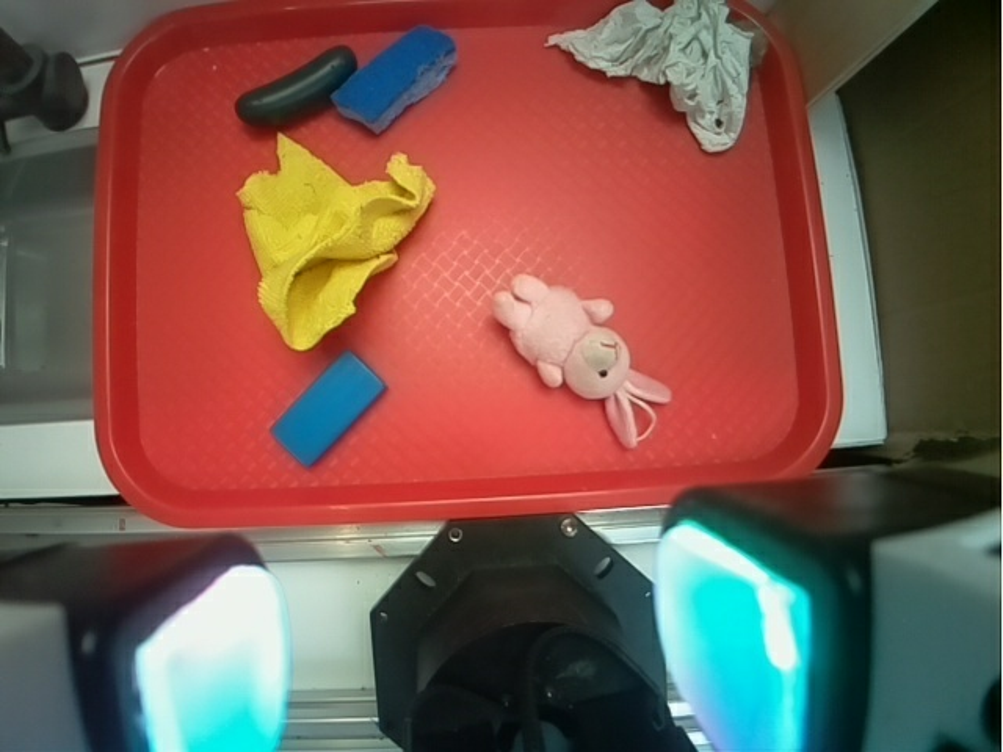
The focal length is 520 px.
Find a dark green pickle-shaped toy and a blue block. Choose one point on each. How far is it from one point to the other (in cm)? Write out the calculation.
Dark green pickle-shaped toy: at (295, 85), depth ≈ 28.3 cm
Blue block: at (326, 408), depth ≈ 28.5 cm
Gap in the image plane ≈ 18.3 cm
Depth gap = 28.5 − 28.3 = 0.2 cm
Distance = √(gap in the image plane² + depth gap²) = √(18.3² + 0.2²) = 18.3 cm
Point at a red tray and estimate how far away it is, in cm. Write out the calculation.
Pixel: (627, 469)
Edge pixels: (96, 263), (826, 263)
Size in pixels = 826 − 96 = 730 px
True size ≈ 41.6 cm
Depth = focal length × true size / size in pixels = 520 × 41.6 / 730 = 29.6 cm
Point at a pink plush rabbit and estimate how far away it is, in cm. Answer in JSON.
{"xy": [582, 356], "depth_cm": 27.2}
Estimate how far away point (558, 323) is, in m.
0.27
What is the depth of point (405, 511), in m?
0.28
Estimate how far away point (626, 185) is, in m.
0.30
